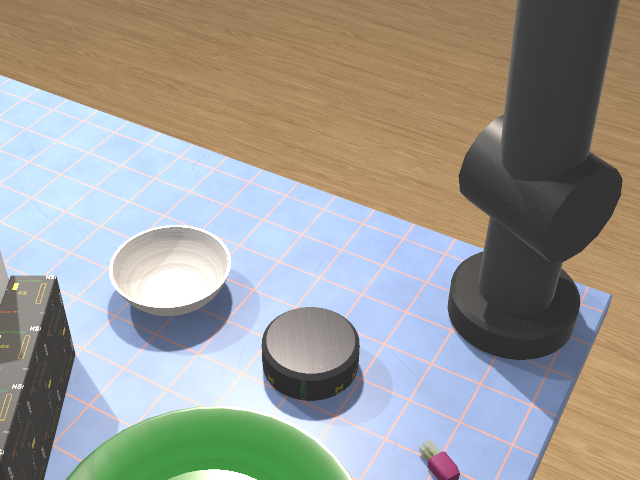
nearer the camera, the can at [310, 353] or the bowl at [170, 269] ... the can
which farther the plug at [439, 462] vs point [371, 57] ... point [371, 57]
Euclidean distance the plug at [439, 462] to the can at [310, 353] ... 14.1 centimeters
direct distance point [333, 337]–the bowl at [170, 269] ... 19.8 centimeters
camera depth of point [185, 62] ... 291.6 centimeters
